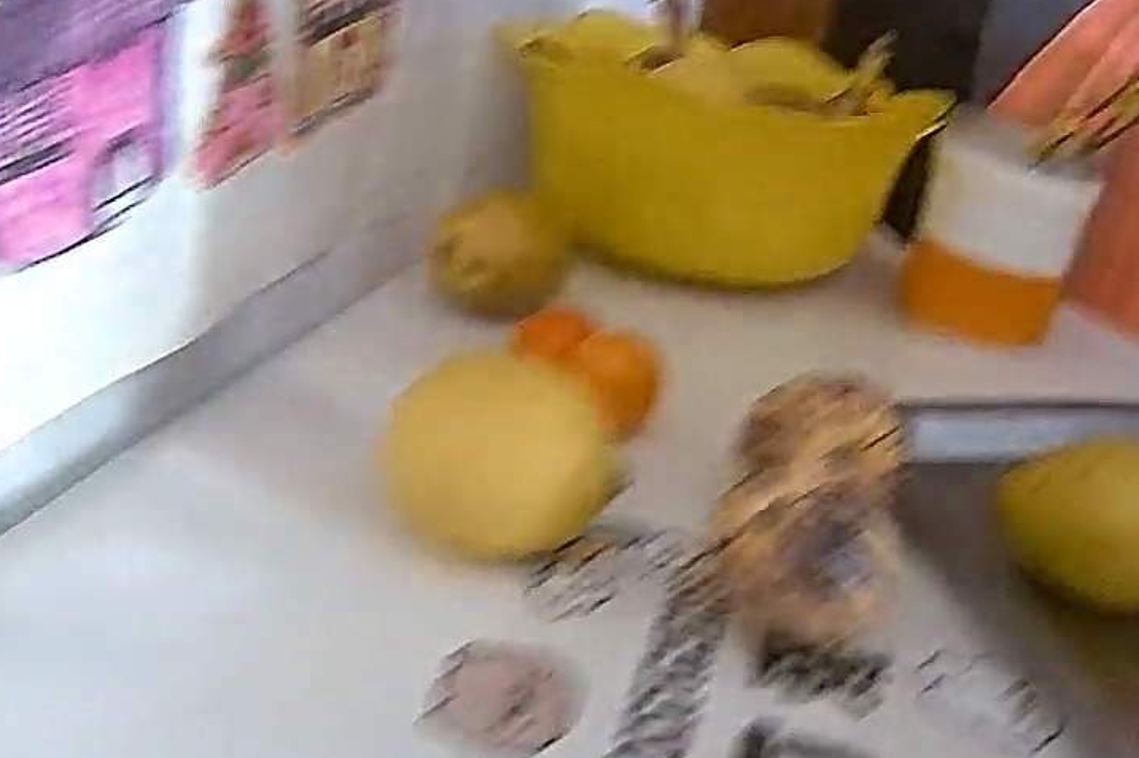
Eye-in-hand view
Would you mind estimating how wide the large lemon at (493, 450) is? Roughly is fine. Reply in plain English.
Maybe 6 centimetres.
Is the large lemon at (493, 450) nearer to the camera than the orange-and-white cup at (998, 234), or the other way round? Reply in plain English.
It's the large lemon.
